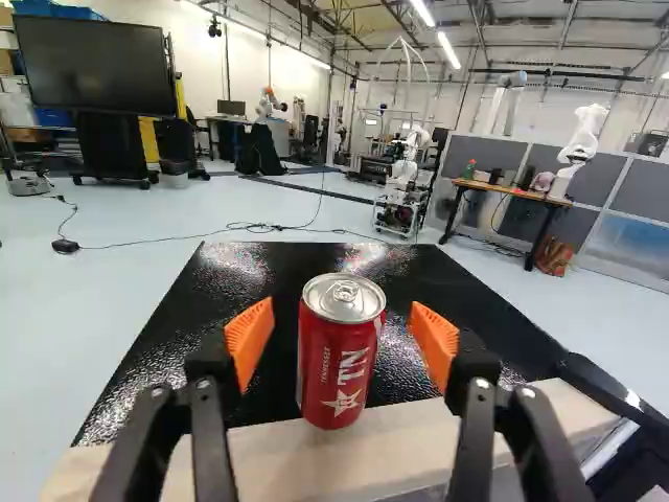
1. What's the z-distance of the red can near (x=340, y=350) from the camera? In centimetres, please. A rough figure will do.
16 centimetres
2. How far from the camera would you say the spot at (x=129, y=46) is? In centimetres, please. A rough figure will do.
247 centimetres
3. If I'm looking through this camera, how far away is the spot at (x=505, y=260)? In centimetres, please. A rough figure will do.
279 centimetres
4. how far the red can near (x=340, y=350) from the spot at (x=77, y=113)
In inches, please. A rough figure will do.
178 inches
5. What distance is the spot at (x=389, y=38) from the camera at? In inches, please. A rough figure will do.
264 inches
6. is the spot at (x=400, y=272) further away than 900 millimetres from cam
Nope
